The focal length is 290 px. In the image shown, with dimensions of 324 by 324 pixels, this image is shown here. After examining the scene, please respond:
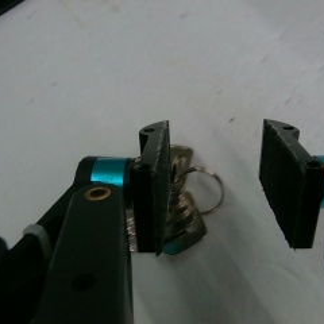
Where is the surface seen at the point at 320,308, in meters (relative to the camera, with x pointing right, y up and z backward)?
(0.054, -0.050, -0.094)

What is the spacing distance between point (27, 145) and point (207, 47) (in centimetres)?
10.1

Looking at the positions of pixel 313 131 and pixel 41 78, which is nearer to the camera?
pixel 313 131

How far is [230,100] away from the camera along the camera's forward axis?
13.6 cm

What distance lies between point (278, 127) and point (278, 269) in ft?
0.17

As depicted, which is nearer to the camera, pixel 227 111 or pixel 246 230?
pixel 246 230

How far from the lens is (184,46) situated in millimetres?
155

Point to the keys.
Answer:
(187, 208)

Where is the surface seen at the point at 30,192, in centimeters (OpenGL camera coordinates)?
(-5.7, -1.3, -13.4)

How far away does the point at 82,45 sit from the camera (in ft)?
0.55

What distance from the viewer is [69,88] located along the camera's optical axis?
156 mm

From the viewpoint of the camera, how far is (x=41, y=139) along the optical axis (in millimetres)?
145

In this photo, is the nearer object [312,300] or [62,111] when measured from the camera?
[312,300]

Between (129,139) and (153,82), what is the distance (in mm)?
33

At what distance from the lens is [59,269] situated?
0.178 ft

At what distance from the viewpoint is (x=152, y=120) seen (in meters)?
0.14

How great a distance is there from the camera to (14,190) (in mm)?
136
